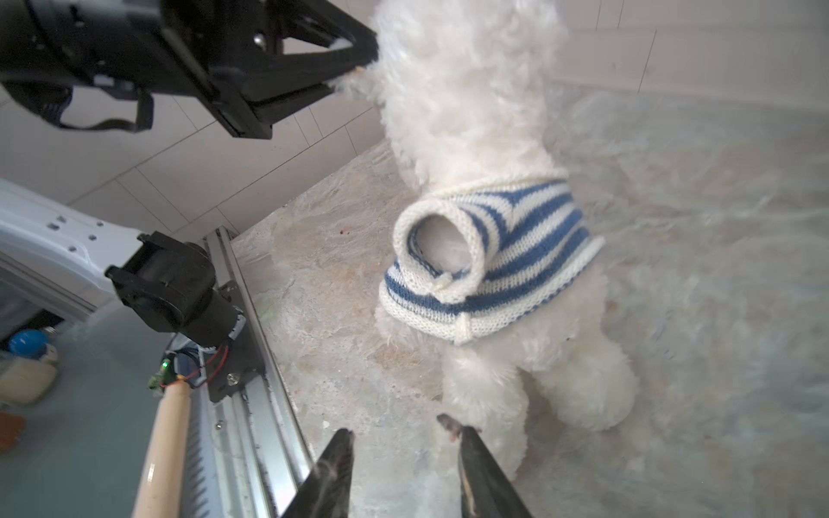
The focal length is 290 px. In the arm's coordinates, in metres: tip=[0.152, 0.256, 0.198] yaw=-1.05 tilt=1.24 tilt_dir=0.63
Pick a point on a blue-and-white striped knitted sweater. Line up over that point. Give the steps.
Blue-and-white striped knitted sweater: pixel (507, 251)
Spot straight below the gripper: (468, 517)
Error right in the image: about 0.053 m
Error up in the image: about 0.077 m
Image right, in the arm's axes = (cos(yaw), sin(yaw)) = (cos(-1.05), sin(-1.05)) = (0.498, -0.867)
Image up, in the arm's axes = (-sin(yaw), cos(yaw)) = (0.867, 0.498)
Move = error right * image right + error up * image up = 0.053 * (0.498, -0.867) + 0.077 * (0.867, 0.498) = (0.093, -0.008) m
Target = tip + move = (0.152, 0.256) + (0.093, -0.008) = (0.245, 0.248) m
Distance to move = sqrt(0.093^2 + (-0.008)^2) = 0.093 m
Lined up to begin with (within 0.02 m)? 0.093 >= 0.02, so no
